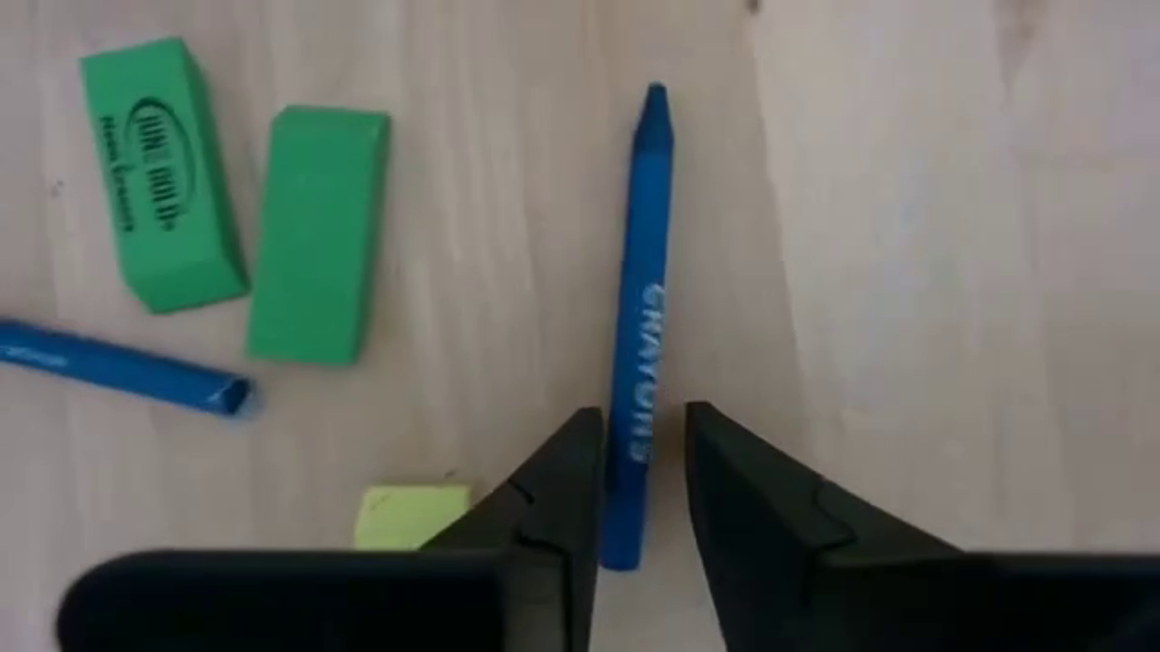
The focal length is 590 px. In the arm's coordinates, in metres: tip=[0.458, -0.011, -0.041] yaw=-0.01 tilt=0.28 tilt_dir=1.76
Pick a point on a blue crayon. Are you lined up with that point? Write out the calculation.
Blue crayon: pixel (633, 326)
Where the gripper would land: (639, 429)
Gap right in the picture ≈ -0.002 m
Gap up in the picture ≈ 0.020 m
Picture right, in the arm's axes = (cos(yaw), sin(yaw)) = (cos(-0.01), sin(-0.01)) = (1.000, -0.010)
Picture up, in the arm's axes = (-sin(yaw), cos(yaw)) = (0.010, 1.000)
Move = gap right · picture right + gap up · picture up = -0.002 · (1.000, -0.010) + 0.020 · (0.010, 1.000) = (-0.002, 0.020) m
Goal = tip + move = (0.458, -0.011) + (-0.002, 0.020) = (0.456, 0.009) m
Distance to move = √((-0.002)² + 0.020²) = 0.02010 m
Lined up (within 0.02 m)? 0.02010 ≥ 0.02, so no
